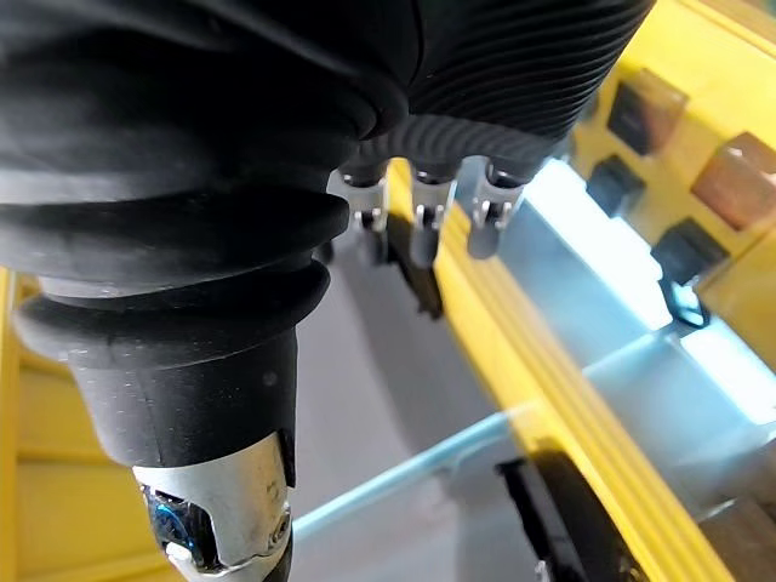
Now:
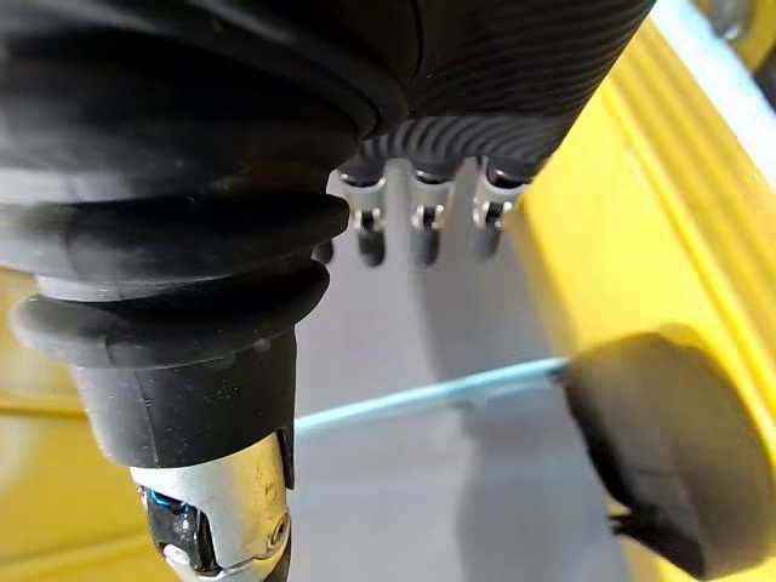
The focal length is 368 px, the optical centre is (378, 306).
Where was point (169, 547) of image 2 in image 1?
on the gripper
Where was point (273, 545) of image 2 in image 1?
on the gripper
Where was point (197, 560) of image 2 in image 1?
on the gripper
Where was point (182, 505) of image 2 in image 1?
on the gripper
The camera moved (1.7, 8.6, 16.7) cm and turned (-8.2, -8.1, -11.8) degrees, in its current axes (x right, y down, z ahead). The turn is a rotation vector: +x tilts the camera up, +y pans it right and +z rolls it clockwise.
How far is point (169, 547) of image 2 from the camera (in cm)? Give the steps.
In image 1: it moves with the camera, so can't triangulate
Depth by eye ≈ 8.9 cm
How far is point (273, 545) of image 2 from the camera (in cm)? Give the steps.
In image 1: it moves with the camera, so can't triangulate
Depth by eye ≈ 10.1 cm
